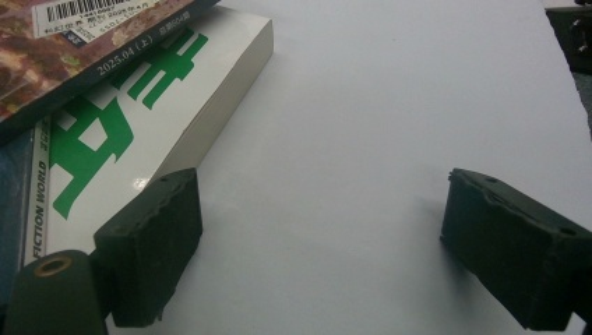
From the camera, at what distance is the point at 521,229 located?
0.062 meters

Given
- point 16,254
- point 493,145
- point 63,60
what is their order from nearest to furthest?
point 16,254 → point 63,60 → point 493,145

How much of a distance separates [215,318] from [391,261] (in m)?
0.056

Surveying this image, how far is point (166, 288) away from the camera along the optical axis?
0.068 m

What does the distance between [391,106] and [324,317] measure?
8.5 centimetres

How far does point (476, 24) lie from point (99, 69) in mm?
167

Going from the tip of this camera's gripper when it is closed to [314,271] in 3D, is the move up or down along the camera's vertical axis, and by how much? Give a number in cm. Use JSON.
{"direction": "down", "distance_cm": 2.6}

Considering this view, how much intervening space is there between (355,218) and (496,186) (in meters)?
0.043

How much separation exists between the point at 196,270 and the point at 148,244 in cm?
3.8

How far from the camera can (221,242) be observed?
0.325ft

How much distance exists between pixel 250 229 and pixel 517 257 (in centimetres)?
7.2

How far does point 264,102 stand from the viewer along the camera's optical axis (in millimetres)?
128

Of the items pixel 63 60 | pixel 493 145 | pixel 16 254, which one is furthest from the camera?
pixel 493 145

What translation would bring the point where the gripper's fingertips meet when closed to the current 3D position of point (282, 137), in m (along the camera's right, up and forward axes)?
(-0.014, 0.018, 0.007)

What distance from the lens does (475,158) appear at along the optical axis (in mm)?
113

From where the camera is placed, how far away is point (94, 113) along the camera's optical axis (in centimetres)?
10.3

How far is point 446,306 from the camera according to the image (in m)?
0.088

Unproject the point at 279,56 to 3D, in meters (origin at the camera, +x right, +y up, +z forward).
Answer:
(-0.007, 0.052, 0.141)

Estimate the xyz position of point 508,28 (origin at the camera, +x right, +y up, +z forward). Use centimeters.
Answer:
(10.5, 6.8, 14.8)

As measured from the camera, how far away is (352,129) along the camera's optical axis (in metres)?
0.121

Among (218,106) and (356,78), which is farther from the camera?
(356,78)

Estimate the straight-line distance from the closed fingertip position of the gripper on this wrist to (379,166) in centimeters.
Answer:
2.3

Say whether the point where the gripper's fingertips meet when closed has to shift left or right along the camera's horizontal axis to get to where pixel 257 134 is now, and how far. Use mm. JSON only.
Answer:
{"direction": "left", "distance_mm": 24}

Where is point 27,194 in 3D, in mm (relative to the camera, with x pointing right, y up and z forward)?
(-73, -8, 82)

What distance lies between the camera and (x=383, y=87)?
0.131 meters

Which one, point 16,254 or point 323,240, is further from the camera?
point 323,240
